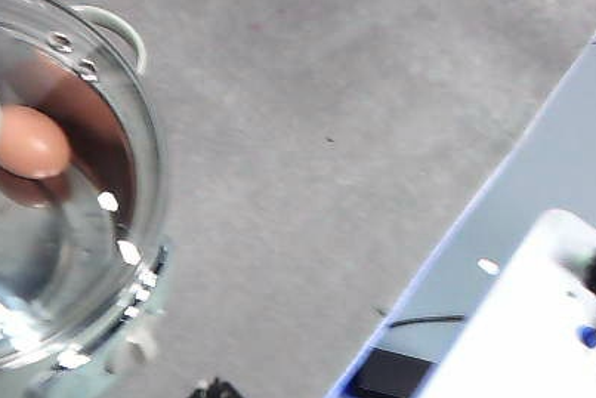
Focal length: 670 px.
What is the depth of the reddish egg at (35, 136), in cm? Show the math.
Physical span ≈ 4.2 cm
Edge pixels: (26, 176), (41, 112)
Span in the image = √((41 − 26)² + (176 − 112)²) = 66 px
Depth = focal length × physical span ÷ span in the image = 670 × 4.2 ÷ 66 = 42.6 cm
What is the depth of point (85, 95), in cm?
41.1
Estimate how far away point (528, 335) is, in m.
0.527
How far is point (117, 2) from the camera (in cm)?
60.7
